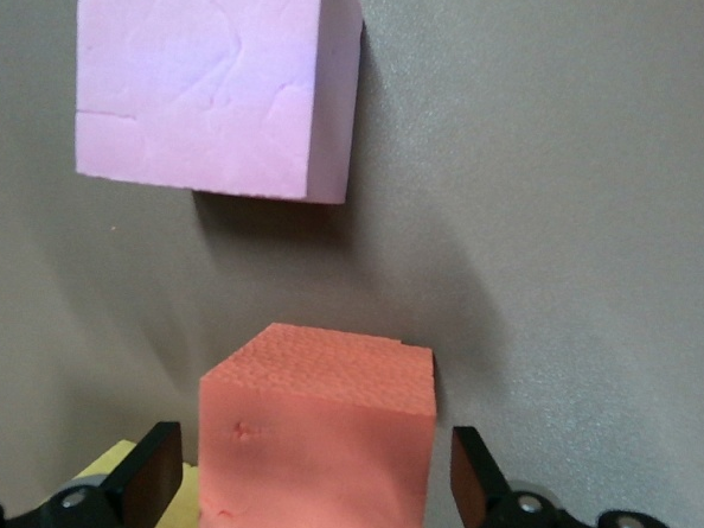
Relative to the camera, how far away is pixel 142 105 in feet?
0.355

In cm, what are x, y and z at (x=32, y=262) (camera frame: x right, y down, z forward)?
(-13.2, 0.0, 18.6)

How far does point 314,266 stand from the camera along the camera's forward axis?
16.8cm

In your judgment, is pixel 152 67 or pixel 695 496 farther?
pixel 695 496

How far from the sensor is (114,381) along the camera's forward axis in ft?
0.610

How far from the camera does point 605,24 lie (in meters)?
0.146

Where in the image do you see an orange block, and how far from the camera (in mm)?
(312, 443), 111 mm

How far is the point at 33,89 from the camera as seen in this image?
0.178 metres

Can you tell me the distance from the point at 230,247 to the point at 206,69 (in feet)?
0.257

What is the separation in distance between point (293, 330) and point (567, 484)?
0.370ft

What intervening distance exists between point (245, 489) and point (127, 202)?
0.389ft

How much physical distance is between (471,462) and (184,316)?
0.117 meters

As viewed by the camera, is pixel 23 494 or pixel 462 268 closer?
pixel 462 268

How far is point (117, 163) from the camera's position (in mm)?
111

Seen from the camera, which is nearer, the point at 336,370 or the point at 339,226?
the point at 336,370

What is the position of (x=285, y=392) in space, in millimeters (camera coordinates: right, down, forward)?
(-16, 31, 112)

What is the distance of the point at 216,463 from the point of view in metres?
0.115

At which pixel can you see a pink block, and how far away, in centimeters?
(206, 86), 10.5 centimeters

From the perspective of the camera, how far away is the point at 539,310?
158mm
